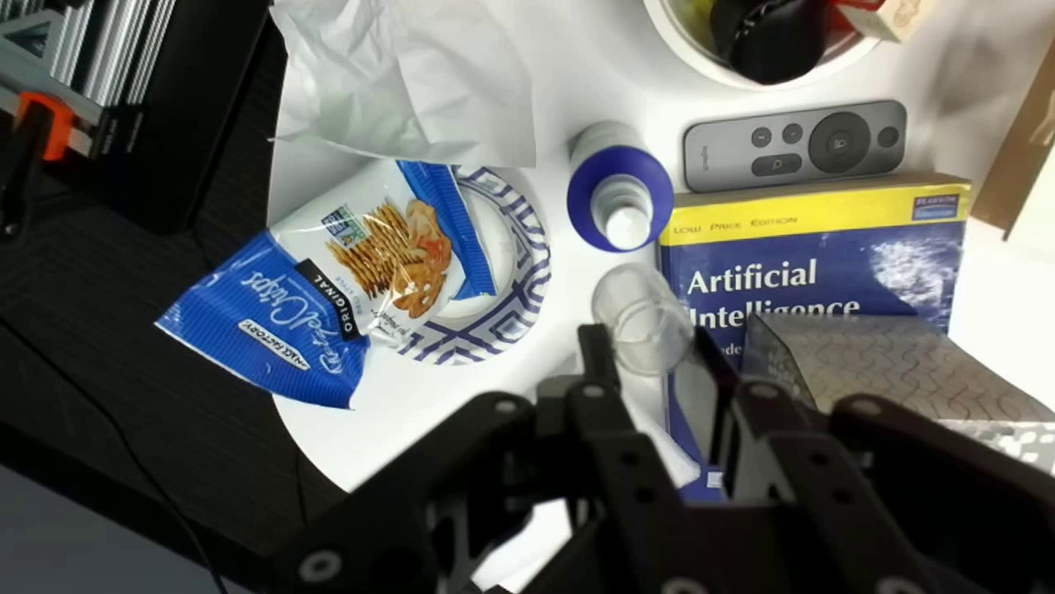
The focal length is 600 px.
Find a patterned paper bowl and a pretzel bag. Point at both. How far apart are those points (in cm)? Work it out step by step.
Patterned paper bowl: pixel (463, 337), depth ~ 44.8 cm
Pretzel bag: pixel (353, 271), depth ~ 37.4 cm
Offset in the image plane ~ 7.5 cm
Depth offset = 44.8 - 37.4 = 7.4 cm
Total distance = sqrt(offset in the image plane**2 + depth offset**2) = sqrt(7.5**2 + 7.4**2) = 10.5 cm
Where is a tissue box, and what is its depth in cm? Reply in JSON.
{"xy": [884, 355], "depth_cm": 33.1}
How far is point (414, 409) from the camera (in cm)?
49.2
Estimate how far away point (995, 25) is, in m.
0.370
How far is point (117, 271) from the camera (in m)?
1.324
